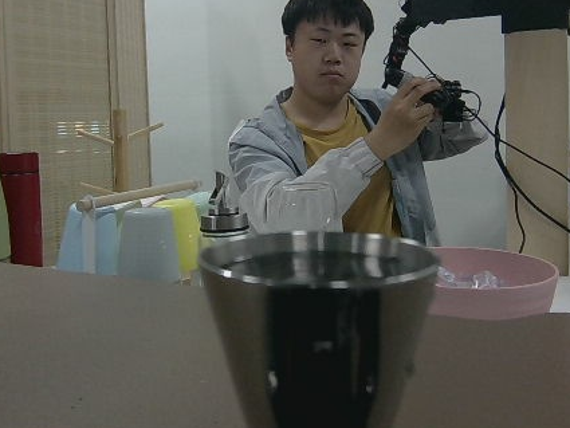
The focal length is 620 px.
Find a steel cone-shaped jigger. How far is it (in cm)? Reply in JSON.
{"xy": [319, 313], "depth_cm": 17.8}
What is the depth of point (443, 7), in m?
1.074
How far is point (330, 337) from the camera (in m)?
0.177
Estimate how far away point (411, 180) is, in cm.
140.0
